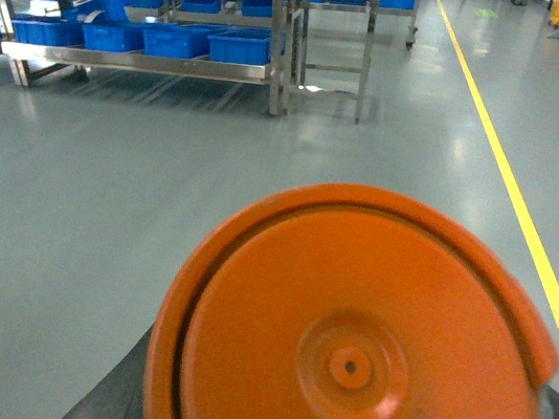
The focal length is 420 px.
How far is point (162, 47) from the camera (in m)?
2.609
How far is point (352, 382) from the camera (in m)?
0.071
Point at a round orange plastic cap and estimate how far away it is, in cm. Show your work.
Location: (350, 309)
Edge pixels: (163, 301), (531, 301)
Span in pixels = 531 - 163 = 368 px
True span ~ 6.4 cm
Distance = focal length * true span / span in pixels = 420 * 6.4 / 368 = 7.3 cm
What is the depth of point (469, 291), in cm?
7.4
